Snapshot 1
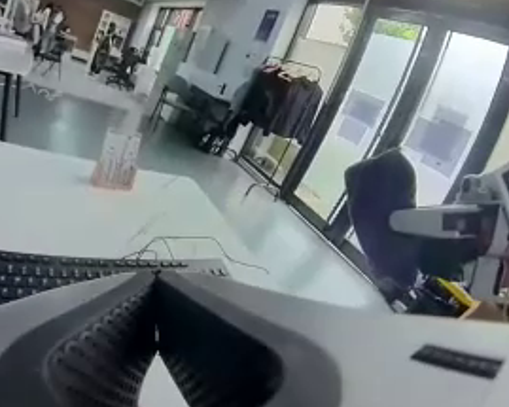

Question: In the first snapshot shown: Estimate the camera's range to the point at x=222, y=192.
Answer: 3.02 meters

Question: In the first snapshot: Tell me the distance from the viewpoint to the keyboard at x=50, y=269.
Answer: 0.34 meters

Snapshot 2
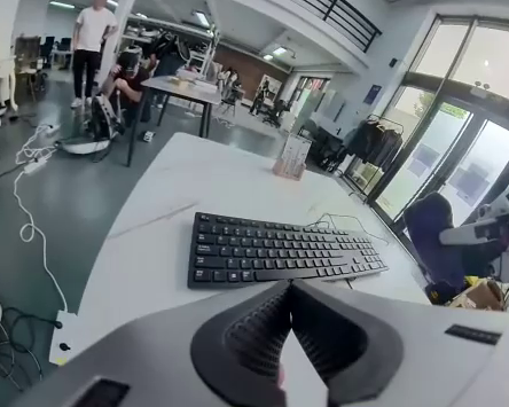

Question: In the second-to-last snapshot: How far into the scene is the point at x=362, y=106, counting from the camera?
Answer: 3.00 meters

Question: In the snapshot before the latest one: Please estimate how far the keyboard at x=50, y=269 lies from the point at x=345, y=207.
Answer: 2.98 meters

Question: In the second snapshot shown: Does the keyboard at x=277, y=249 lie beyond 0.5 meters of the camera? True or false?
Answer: False

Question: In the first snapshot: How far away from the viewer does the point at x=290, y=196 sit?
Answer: 3.57 meters

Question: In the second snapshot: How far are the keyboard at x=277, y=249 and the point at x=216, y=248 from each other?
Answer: 0.10 meters

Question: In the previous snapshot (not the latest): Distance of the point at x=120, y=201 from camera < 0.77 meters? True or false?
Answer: True

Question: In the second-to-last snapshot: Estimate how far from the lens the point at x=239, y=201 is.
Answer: 3.02 meters

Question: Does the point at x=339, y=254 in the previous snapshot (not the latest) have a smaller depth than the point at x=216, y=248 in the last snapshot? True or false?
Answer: False

